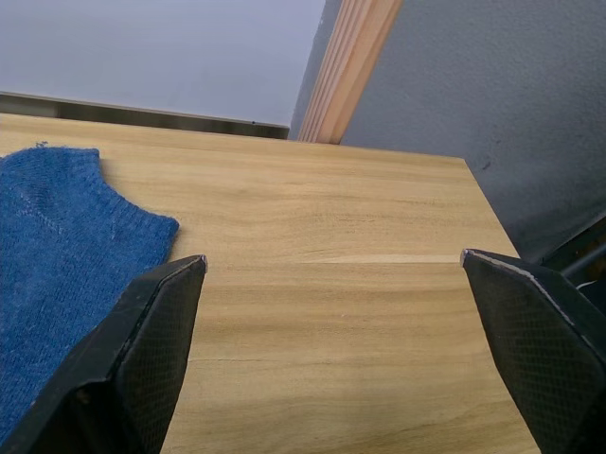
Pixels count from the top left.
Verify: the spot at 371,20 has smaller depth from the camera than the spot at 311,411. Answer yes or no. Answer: No.
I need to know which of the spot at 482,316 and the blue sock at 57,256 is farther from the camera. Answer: The blue sock at 57,256.
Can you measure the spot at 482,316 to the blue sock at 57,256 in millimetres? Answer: 177mm.
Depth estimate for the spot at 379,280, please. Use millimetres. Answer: 210mm.
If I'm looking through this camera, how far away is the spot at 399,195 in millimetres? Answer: 263mm.
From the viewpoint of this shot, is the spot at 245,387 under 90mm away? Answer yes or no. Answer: No.
